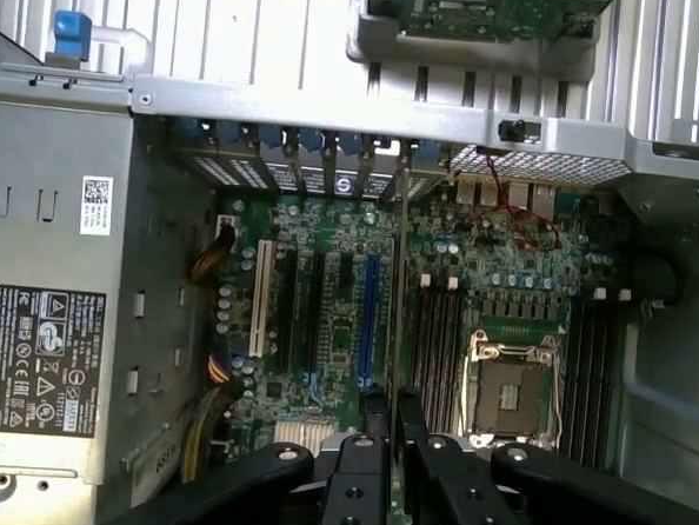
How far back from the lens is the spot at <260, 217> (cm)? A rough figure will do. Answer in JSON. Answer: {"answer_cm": 35}
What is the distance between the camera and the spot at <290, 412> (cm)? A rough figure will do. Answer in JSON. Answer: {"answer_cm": 35}
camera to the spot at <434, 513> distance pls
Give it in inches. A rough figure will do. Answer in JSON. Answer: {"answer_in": 4}
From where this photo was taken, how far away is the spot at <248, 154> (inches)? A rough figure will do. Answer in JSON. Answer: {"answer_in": 10}
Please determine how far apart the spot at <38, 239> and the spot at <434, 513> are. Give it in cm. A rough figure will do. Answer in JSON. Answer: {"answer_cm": 20}
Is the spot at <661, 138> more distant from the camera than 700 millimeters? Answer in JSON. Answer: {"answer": false}
